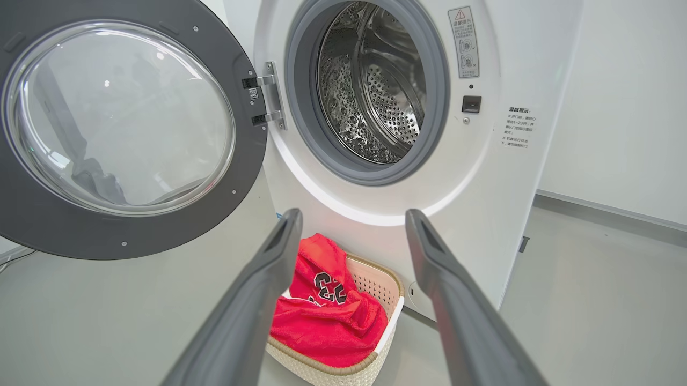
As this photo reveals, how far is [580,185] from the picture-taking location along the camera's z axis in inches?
31.45

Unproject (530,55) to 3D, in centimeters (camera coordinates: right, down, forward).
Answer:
(20.1, -16.9, 27.8)

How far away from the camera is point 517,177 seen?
34.2 centimetres

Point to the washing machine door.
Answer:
(125, 128)

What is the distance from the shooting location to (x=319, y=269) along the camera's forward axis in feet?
2.009

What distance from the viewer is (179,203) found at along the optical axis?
1.520ft

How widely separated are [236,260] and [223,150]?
1.483ft

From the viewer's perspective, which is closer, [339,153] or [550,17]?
[550,17]

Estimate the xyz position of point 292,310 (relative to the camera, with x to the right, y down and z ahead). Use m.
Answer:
(-0.105, 0.202, 0.541)

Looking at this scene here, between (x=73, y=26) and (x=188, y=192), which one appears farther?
(x=188, y=192)

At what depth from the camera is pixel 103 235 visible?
0.408m

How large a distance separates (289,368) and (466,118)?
528mm

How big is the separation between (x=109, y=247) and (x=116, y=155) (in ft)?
0.525

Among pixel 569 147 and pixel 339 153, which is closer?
pixel 339 153

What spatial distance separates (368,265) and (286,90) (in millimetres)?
405

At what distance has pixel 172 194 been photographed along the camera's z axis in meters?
0.444

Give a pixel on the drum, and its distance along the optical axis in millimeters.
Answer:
[376, 90], 819 millimeters

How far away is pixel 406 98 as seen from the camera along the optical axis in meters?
0.767

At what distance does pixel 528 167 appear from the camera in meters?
0.329
